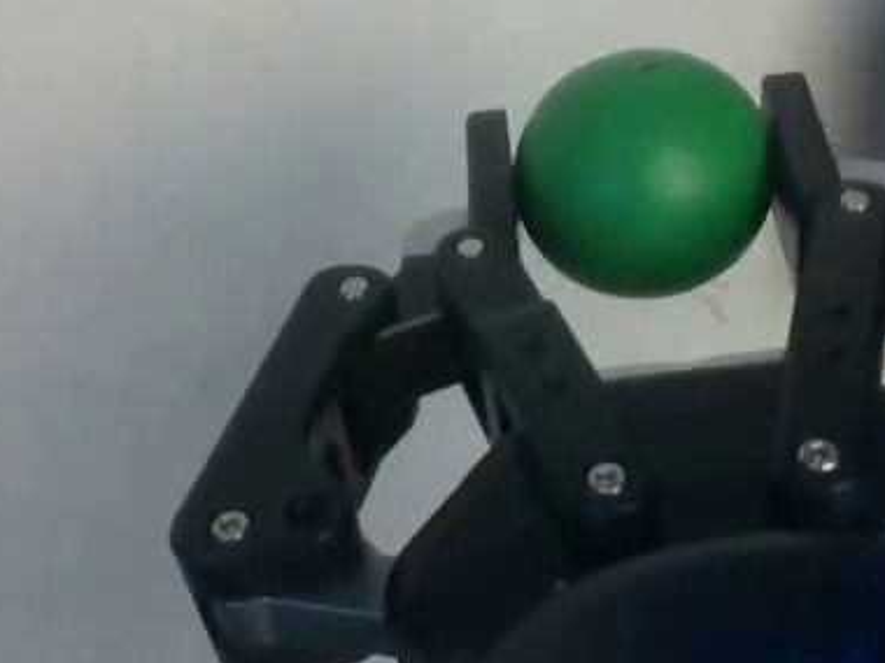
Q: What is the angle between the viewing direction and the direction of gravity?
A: About 26°.
